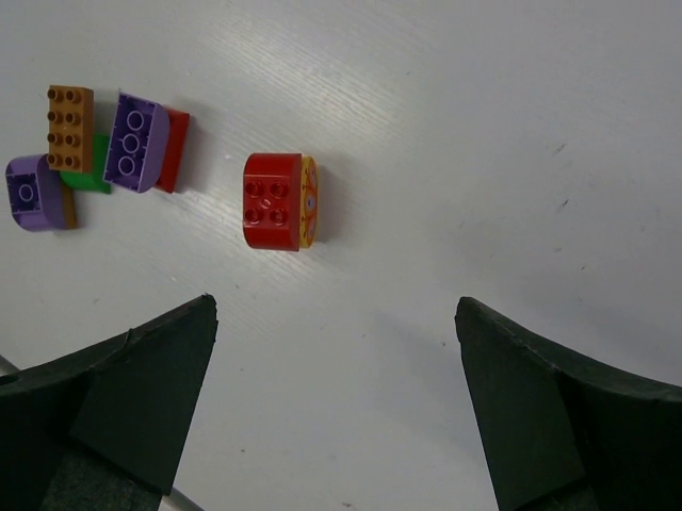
Is the red-and-yellow lego @ 280,200 positioned less than 27cm from the arm's fingertips? (yes/no) -> yes
